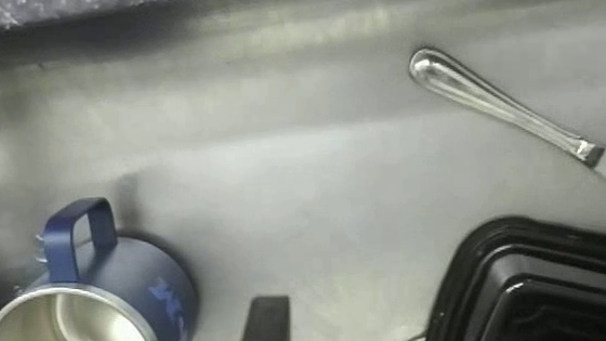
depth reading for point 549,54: 42.5 cm
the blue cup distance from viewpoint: 47.7 cm
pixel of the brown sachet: Not in view
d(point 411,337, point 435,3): 19.6 cm
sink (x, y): 321,152
